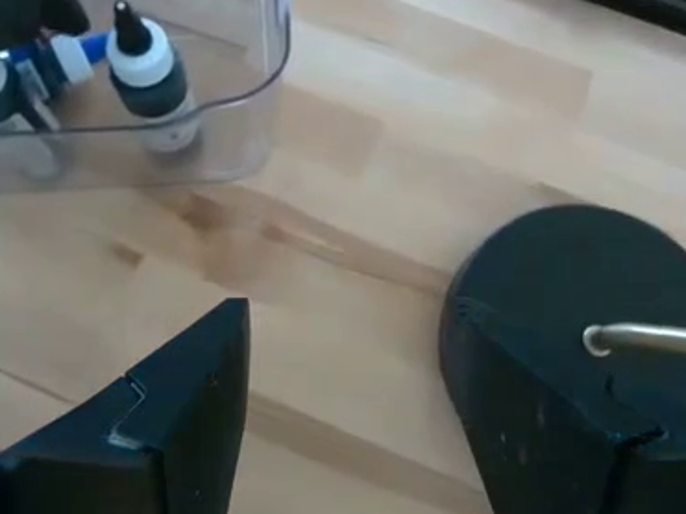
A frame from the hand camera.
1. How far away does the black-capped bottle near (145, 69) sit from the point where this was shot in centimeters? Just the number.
28.5
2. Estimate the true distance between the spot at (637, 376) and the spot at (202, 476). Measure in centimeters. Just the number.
28.8
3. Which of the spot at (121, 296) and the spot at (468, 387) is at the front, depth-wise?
spot at (468, 387)
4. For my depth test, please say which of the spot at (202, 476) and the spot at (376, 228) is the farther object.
spot at (376, 228)
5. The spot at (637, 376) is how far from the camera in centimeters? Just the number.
30.9
